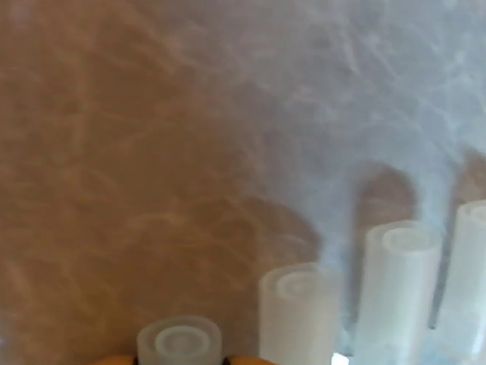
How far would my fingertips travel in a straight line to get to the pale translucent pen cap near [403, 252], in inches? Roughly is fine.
2
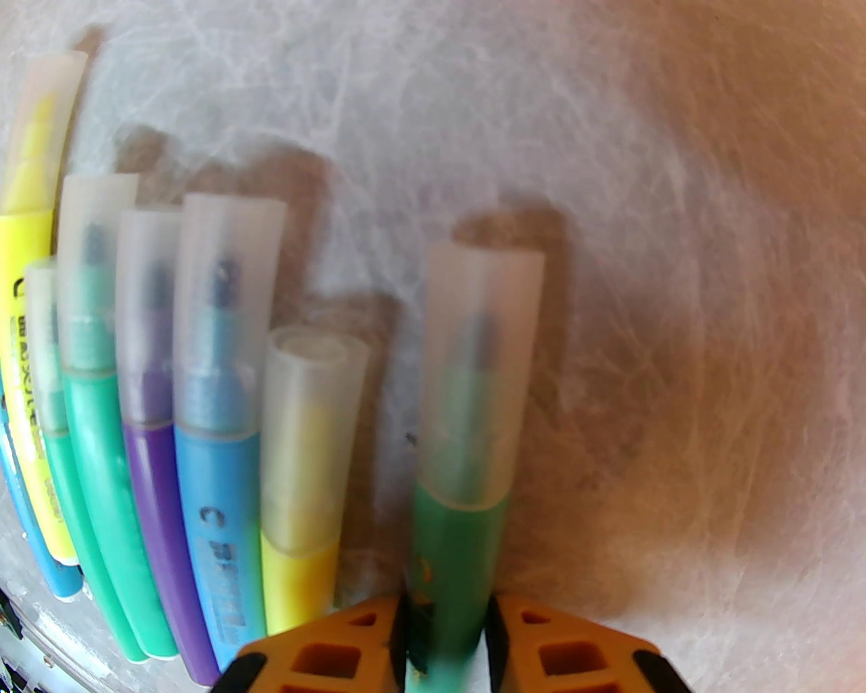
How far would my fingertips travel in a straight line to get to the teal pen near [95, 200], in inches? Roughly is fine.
4
